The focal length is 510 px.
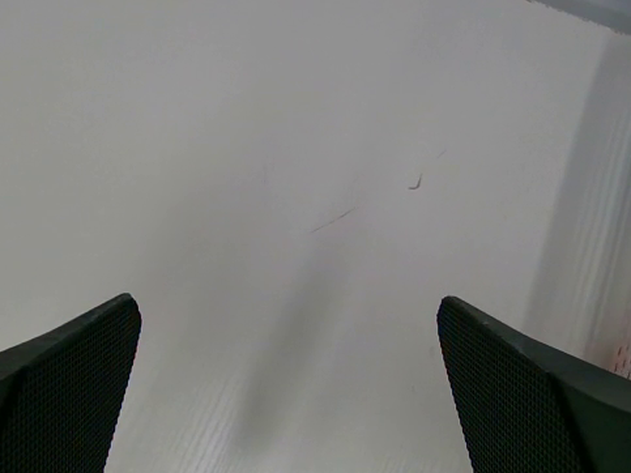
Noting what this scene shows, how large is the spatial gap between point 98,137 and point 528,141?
12.68 inches

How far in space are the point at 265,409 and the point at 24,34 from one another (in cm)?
35.6

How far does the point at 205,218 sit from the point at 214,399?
12.3 cm

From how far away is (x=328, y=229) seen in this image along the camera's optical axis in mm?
360

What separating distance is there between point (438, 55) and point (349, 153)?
0.114m

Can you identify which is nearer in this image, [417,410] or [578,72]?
[417,410]

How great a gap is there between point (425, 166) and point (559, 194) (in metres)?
0.098

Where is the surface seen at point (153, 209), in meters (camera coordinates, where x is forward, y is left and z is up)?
(0.362, 0.116, 0.019)

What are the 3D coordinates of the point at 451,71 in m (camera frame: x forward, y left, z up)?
(0.407, -0.106, 0.129)

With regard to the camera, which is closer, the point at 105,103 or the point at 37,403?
the point at 37,403

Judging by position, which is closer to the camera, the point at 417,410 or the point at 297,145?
the point at 417,410

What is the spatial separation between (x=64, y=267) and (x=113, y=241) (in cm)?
3.7

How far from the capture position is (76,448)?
107 millimetres

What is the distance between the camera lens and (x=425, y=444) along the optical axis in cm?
31.6

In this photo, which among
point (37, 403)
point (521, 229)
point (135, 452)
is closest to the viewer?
point (37, 403)

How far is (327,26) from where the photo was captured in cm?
41.8

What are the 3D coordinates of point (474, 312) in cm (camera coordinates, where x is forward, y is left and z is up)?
(13.2, -4.1, -2.0)

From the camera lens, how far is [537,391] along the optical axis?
0.093 m

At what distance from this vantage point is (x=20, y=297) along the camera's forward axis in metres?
0.339

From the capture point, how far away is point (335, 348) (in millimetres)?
334

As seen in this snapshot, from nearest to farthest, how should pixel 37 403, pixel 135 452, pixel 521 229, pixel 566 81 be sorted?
pixel 37 403, pixel 135 452, pixel 521 229, pixel 566 81

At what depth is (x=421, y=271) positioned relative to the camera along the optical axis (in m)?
0.352

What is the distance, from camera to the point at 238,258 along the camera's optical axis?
0.352 meters
